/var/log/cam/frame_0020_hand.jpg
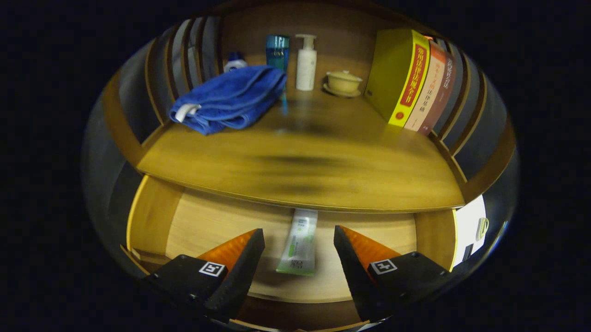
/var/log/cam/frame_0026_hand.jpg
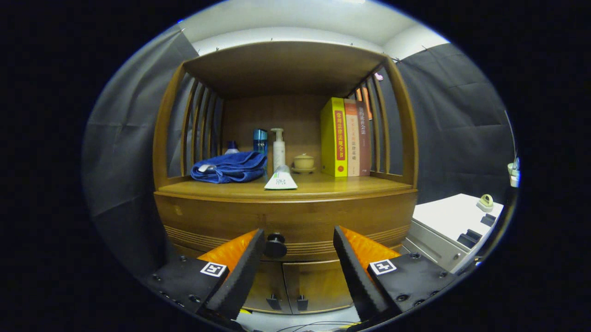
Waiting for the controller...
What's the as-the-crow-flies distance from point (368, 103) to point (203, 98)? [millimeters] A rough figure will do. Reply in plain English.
The distance from point (368, 103) to point (203, 98) is 569mm.
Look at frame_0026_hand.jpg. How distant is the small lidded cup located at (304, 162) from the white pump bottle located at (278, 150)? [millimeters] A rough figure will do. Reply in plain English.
As the crow flies, the white pump bottle located at (278, 150) to the small lidded cup located at (304, 162) is 112mm.
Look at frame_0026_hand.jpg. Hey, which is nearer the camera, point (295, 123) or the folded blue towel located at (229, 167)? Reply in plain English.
In the comparison between point (295, 123) and the folded blue towel located at (229, 167), the closer to the camera is the folded blue towel located at (229, 167).
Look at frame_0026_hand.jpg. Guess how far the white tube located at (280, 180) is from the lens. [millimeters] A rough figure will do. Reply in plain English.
Along the camera's viewing axis, the white tube located at (280, 180) is 290mm out.
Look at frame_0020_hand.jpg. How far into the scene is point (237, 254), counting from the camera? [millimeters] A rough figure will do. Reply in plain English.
The z-distance from the camera to point (237, 254) is 89mm.
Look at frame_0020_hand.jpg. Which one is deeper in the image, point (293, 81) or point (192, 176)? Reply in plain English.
Comparing point (293, 81) and point (192, 176), the more distant object is point (293, 81).
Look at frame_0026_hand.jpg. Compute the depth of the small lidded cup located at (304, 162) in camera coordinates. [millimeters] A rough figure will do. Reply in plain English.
The camera sees the small lidded cup located at (304, 162) at a depth of 515mm.
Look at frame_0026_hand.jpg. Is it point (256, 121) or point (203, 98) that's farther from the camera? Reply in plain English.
Measured from the camera, the farther of point (256, 121) and point (203, 98) is point (256, 121).
